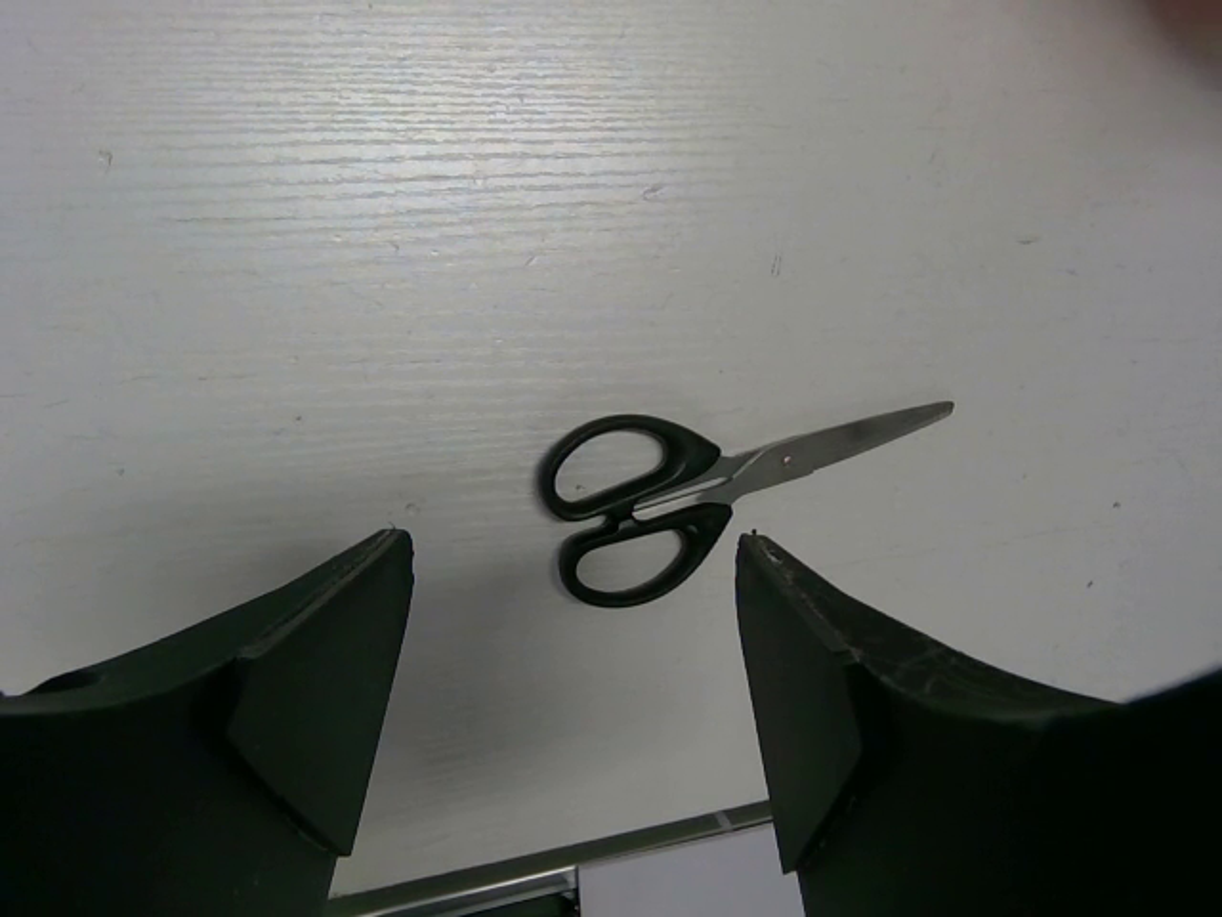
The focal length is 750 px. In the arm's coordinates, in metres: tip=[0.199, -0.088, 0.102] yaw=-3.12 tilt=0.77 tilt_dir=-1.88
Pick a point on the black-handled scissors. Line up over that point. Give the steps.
Black-handled scissors: at (640, 505)
Spot straight below the gripper: (494, 471)
Error right in the picture ~ 0.048 m
Error up in the picture ~ -0.013 m
Picture right, in the arm's axes = (cos(yaw), sin(yaw)) = (cos(-3.12), sin(-3.12)) = (-1.000, -0.022)
Picture up, in the arm's axes = (-sin(yaw), cos(yaw)) = (0.022, -1.000)
Move = error right * picture right + error up * picture up = 0.048 * (-1.000, -0.022) + (-0.013) * (0.022, -1.000) = (-0.048, 0.012) m
New position = tip + move = (0.199, -0.088) + (-0.048, 0.012) = (0.151, -0.076) m
Length of the move = sqrt((-0.048)**2 + 0.012**2) = 0.049 m
Lined up before the move (within 0.02 m)? 0.049 >= 0.02, so no
